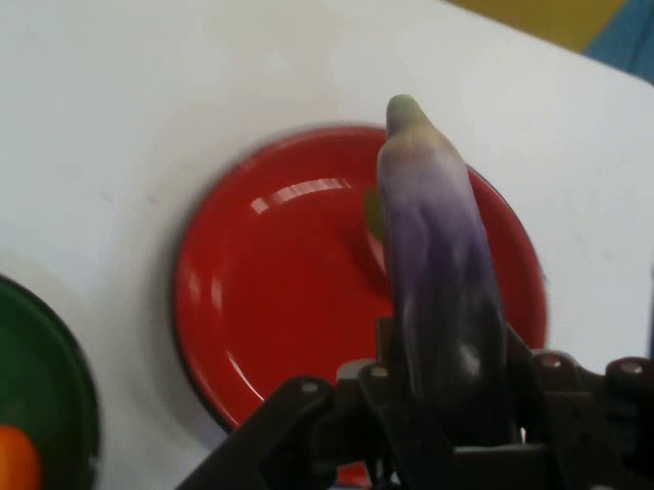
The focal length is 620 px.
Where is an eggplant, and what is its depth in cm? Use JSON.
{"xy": [440, 277], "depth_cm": 14.8}
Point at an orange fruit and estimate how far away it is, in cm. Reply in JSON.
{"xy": [16, 459], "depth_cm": 30.9}
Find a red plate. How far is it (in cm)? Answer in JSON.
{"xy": [277, 305], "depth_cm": 40.4}
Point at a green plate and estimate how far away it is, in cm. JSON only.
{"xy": [41, 399], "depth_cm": 34.5}
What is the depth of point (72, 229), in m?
0.40
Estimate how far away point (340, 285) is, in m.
0.42
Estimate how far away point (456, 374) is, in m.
0.14
